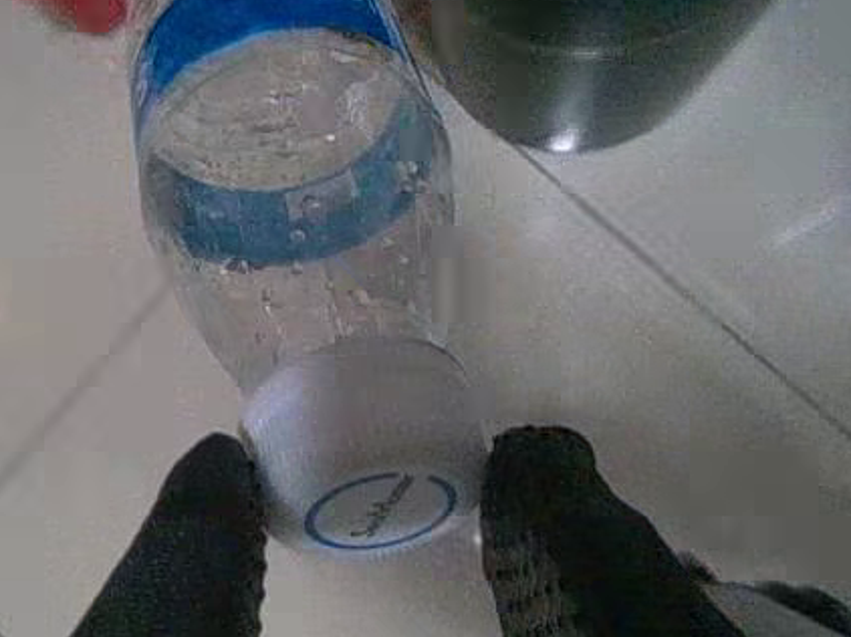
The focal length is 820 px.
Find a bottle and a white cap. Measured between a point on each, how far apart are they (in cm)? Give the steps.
Bottle: at (339, 373), depth ≈ 9.7 cm
White cap: at (368, 440), depth ≈ 9.3 cm
Difference in the image plane ≈ 0.8 cm
Depth difference = 9.7 − 9.3 = 0.4 cm
Straight-line distance = √(difference in the image plane² + depth difference²) = √(0.8² + 0.4²) = 0.9 cm
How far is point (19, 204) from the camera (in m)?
0.65
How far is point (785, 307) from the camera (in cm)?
54.7
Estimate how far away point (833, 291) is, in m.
0.54
